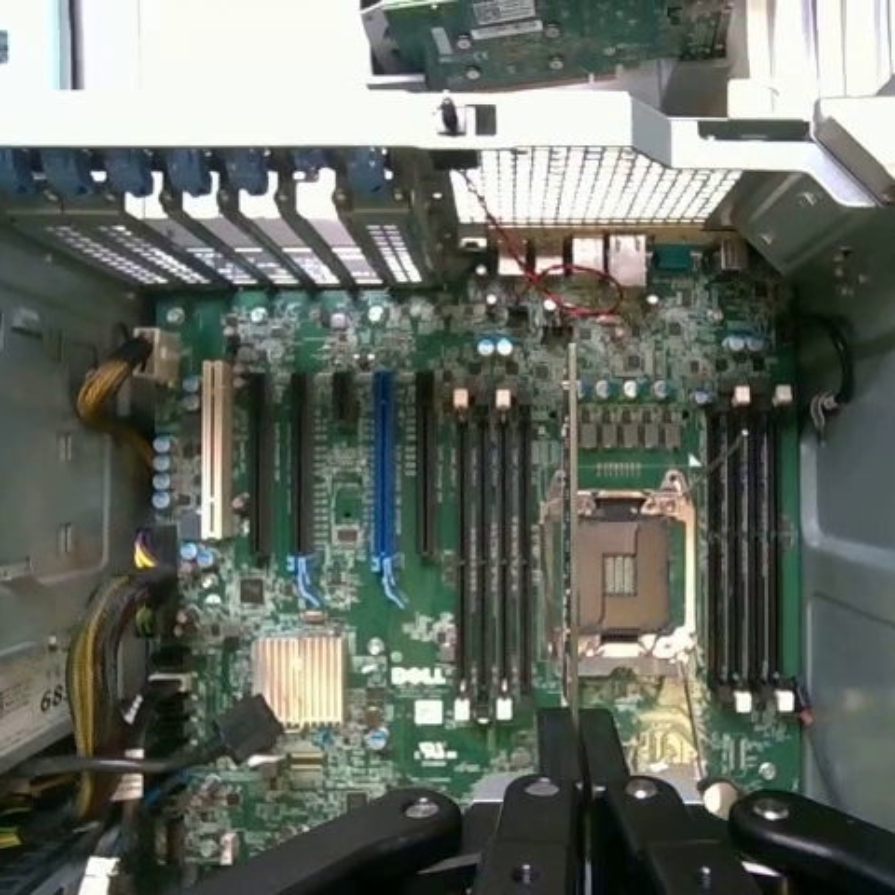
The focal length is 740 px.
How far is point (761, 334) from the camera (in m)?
0.370
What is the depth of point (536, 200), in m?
0.302
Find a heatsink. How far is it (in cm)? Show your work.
Position in the image: (297, 670)
Endpoints: (299, 636), (299, 728)
Size in the image = 728 - 636 = 92 px
True size ≈ 4.4 cm
Depth = focal length · true size / size in the image = 740 · 4.4 / 92 = 35.4 cm
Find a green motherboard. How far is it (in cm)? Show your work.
Position in the image: (470, 45)
Endpoints: (373, 44), (724, 44)
Size in the image = 724 - 373 = 351 px
True size ≈ 16.4 cm
Depth = focal length · true size / size in the image = 740 · 16.4 / 351 = 34.6 cm
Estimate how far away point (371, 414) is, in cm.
36.7
